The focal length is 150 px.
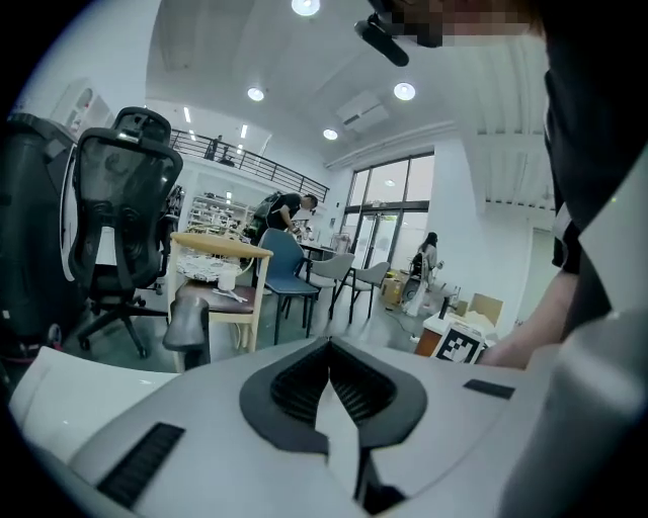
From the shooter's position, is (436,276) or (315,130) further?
(315,130)

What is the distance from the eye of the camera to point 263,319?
1277 millimetres

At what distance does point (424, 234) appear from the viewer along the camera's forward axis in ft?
10.511

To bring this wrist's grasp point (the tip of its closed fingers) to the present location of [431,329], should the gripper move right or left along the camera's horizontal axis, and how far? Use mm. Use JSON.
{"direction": "right", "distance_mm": 626}

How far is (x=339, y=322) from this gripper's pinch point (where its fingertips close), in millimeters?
1657

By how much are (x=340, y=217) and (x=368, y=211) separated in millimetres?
1239

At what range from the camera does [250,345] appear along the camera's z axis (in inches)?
23.66

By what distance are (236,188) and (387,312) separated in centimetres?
577.3

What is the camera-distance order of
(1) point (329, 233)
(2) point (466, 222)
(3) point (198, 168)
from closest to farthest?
(2) point (466, 222), (3) point (198, 168), (1) point (329, 233)

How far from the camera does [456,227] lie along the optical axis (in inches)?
103.25

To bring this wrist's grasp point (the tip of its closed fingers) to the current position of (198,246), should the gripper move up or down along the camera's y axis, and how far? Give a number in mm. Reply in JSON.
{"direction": "up", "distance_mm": 104}

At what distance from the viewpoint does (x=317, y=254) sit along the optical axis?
7.062 feet

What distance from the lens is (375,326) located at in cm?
171.6

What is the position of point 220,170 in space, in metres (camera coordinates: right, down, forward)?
(-3.443, -2.988, 3.959)

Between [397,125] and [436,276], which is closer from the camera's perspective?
[436,276]

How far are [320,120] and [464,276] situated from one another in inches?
245.48

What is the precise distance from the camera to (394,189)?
4.376m

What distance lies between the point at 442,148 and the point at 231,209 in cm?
677.6

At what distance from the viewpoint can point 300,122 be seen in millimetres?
4510

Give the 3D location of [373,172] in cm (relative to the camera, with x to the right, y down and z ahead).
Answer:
(178.4, -341.5, 520.8)

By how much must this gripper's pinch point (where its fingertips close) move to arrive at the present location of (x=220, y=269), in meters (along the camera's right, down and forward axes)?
(-0.674, -0.005, 0.743)

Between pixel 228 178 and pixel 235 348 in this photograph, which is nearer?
pixel 235 348

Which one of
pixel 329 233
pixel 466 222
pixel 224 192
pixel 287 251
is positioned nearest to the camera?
pixel 287 251

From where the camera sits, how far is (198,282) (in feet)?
2.176

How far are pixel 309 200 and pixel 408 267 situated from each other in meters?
3.173

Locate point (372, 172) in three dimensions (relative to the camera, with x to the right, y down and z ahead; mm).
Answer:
(1757, -3437, 5247)

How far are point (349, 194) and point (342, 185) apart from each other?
0.529 meters
